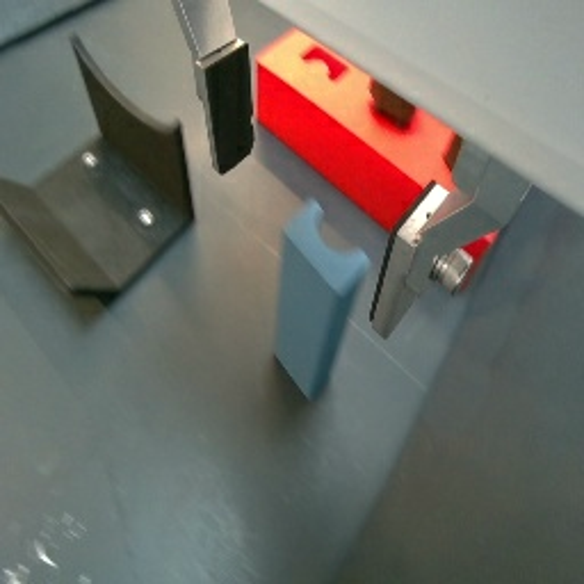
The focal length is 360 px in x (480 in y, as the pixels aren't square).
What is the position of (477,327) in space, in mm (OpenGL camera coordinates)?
(139, -19, -255)

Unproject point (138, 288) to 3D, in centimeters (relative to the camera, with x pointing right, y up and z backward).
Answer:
(-11.2, 0.2, -27.0)

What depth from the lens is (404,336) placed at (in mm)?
268

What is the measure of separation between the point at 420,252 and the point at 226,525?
0.552 feet

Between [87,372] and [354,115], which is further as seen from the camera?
[354,115]

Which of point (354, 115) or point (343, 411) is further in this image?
point (354, 115)

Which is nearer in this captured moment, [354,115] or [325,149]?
[354,115]

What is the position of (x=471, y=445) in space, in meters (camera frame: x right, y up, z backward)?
(0.104, -0.065, -0.198)

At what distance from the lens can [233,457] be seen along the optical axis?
0.223m

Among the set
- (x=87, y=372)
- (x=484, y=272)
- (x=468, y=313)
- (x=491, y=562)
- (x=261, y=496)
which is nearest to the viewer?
(x=491, y=562)

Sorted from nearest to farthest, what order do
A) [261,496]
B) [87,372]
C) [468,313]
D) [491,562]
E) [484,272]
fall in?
[491,562]
[261,496]
[87,372]
[468,313]
[484,272]

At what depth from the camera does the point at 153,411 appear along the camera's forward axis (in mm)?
232

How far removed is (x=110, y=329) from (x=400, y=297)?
0.698 ft

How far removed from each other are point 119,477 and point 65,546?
36 millimetres

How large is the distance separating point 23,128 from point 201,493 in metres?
0.311

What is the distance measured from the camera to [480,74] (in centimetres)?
6.6

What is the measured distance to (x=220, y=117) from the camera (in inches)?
5.14

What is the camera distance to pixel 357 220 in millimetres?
315

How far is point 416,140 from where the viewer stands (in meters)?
0.287

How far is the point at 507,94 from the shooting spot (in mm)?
64

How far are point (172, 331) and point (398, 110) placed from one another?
0.710ft

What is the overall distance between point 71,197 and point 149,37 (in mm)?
204

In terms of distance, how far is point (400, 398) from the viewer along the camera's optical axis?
248mm
